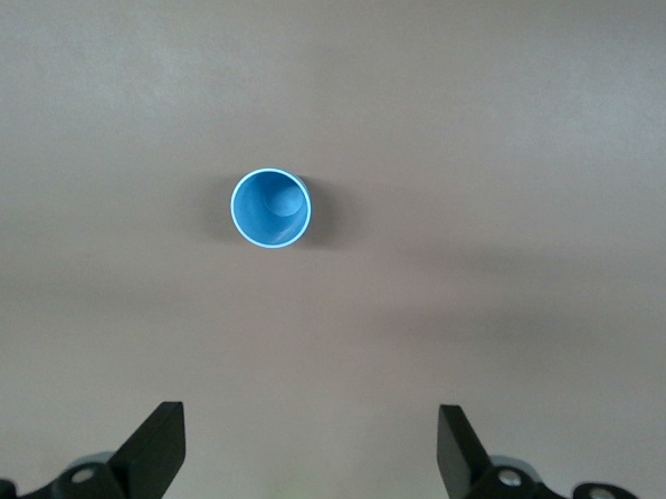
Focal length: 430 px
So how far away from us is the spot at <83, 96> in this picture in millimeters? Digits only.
503
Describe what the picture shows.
A blue cup stands alone on a plain greyish surface, with two dark gripper fingers at the bottom edge of the view.
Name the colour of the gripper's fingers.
Black
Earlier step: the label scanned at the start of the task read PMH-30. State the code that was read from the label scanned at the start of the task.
PMH-30
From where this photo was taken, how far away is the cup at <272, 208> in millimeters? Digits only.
528
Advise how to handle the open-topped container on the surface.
Grip it gently around the sides so it doesn't tip over or get squashed.
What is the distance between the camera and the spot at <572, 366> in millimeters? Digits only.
575
